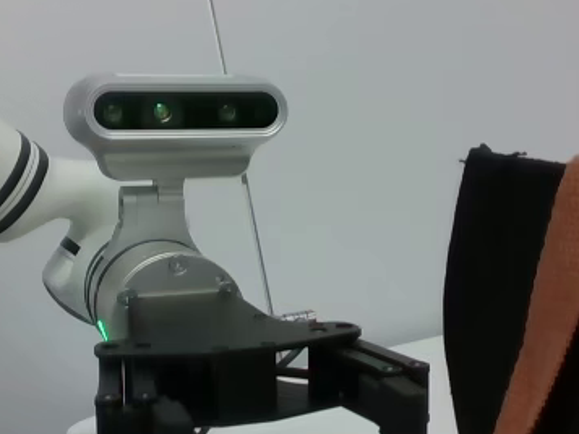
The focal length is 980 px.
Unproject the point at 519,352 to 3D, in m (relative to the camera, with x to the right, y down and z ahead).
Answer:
(0.070, 0.042, 0.302)

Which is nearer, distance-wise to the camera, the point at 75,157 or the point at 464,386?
the point at 464,386

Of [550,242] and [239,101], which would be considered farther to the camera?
[239,101]

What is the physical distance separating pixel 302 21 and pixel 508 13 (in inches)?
7.45

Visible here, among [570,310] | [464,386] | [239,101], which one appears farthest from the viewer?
[239,101]

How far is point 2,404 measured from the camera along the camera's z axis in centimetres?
85.1

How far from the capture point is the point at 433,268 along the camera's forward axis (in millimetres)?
915

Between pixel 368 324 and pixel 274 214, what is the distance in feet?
0.449

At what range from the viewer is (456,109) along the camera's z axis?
90.4cm

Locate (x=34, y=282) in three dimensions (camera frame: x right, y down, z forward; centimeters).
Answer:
(-22.1, 5.7, 84.7)

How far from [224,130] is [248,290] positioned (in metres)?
0.401

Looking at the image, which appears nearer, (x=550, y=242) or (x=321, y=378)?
(x=550, y=242)

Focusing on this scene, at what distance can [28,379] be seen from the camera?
853 mm

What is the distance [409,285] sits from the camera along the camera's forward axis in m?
0.913

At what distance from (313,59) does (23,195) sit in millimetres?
362

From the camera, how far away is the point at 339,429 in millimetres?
696

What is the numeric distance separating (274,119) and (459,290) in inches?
7.98

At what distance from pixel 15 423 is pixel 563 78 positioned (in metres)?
0.585

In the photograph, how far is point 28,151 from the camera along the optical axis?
0.591 m

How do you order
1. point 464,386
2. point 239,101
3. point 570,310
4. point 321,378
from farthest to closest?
1. point 239,101
2. point 321,378
3. point 464,386
4. point 570,310

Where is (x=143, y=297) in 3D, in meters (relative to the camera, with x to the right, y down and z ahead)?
(-0.070, 0.039, 0.471)

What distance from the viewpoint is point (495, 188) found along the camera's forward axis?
0.316 m

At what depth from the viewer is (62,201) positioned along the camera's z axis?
0.615 m
